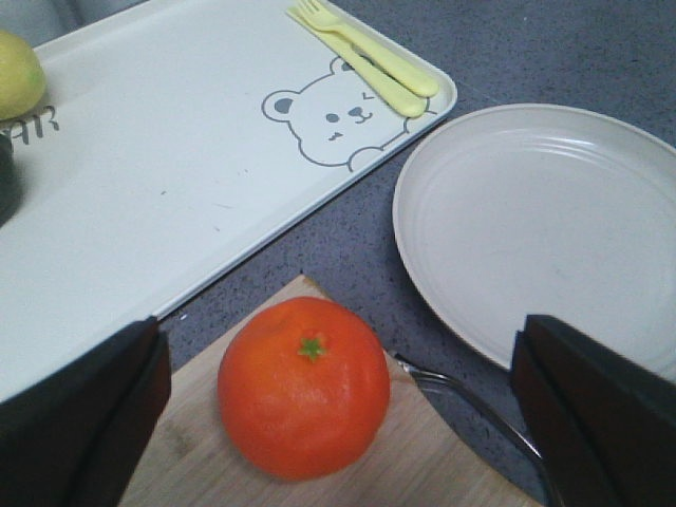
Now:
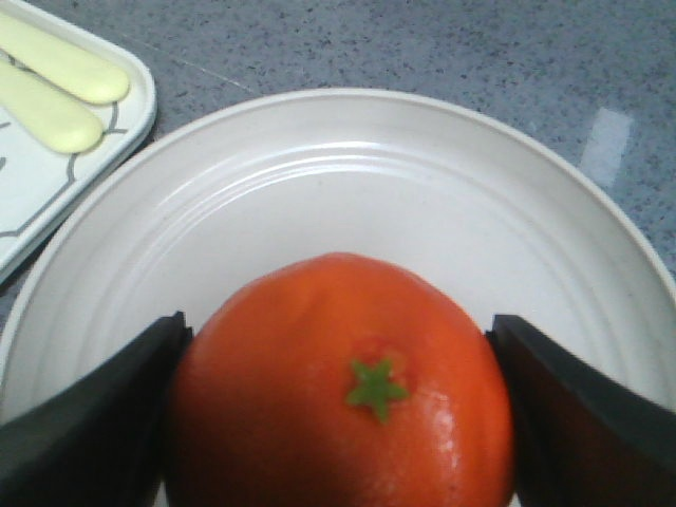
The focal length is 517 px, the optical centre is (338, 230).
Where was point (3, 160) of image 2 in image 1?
[371, 114]
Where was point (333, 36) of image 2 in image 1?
[555, 85]
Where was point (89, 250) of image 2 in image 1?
[427, 157]
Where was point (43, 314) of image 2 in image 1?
[409, 176]
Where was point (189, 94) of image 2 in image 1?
[467, 101]
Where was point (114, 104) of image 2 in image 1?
[427, 98]
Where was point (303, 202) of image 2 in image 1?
[531, 164]
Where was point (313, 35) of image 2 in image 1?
[543, 82]
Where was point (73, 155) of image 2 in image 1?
[407, 118]
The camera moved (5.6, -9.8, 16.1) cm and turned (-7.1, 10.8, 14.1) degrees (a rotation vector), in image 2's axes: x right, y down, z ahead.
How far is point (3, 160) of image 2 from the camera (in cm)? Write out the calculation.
Match in image 1: (371, 114)
Lens distortion: small
Without the rotation = (371, 114) rotated by (7.1, -10.8, -14.1) degrees = (234, 51)
Shift in x = 234 − 3 = 231 px
Pixels from centre = 234 − 338 = -104 px
Depth = (focal length × move right − pixels from centre × move ahead) ÷ shift = (517 × 5.6 − (-104) × 16.1) ÷ 231 = (2895.2 − (-1674.4)) ÷ 231 = 4569.6 ÷ 231 = 19.8 cm
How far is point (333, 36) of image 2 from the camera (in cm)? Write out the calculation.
Match in image 1: (555, 85)
Lens distortion: small
Without the rotation = (555, 85) rotated by (7.1, -10.8, -14.1) degrees = (407, -14)
Shift in x = 407 − 333 = 74 px
Pixels from centre = 407 − 338 = 69 px
Depth = (focal length × move right − pixels from centre × move ahead) ÷ shift = (517 × 5.6 − 69 × 16.1) ÷ 74 = (2895.2 − 1110.9) ÷ 74 = 1784.3 ÷ 74 = 24.1 cm
